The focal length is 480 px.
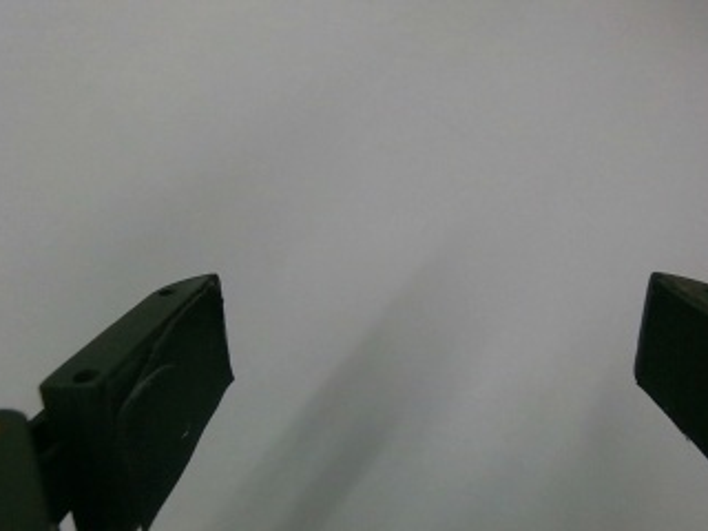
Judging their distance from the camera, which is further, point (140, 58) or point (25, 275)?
point (140, 58)

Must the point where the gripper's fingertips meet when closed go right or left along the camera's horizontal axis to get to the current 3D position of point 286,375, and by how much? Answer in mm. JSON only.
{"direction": "left", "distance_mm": 39}

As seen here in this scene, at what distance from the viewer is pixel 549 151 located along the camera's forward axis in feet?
0.660

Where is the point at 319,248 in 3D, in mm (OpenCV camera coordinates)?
(-12, -6, 179)

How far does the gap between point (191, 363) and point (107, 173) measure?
0.453ft

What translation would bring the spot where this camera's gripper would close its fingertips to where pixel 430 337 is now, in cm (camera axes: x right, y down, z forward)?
(0.9, 1.7, 5.1)

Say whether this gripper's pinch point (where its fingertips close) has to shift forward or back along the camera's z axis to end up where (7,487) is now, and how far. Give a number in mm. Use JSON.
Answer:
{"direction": "back", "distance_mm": 60}

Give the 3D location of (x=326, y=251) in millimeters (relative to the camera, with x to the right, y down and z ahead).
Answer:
(-10, -5, 178)

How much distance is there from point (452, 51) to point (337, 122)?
7.2 centimetres

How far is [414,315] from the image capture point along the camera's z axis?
6.57 inches

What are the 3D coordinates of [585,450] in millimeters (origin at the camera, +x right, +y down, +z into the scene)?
(73, 58, 147)

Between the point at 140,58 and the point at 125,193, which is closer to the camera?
the point at 125,193

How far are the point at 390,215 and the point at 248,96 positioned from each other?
8.5 centimetres

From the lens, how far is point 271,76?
0.712ft

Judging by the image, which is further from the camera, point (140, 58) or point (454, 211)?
point (140, 58)

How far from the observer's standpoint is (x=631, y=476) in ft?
0.469

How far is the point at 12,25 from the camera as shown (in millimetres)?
227

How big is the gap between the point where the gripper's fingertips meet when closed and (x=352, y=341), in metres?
0.056

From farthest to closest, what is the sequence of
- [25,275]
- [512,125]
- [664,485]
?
[512,125]
[25,275]
[664,485]

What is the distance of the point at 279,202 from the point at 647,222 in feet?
0.480

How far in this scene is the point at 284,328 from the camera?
0.540 feet

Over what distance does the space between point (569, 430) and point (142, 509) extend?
0.128 meters

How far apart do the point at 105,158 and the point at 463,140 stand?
14.5cm

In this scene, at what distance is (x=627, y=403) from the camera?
153mm

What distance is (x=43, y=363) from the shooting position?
0.159 m

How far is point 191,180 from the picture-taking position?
191 mm

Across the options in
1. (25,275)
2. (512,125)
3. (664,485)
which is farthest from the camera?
(512,125)
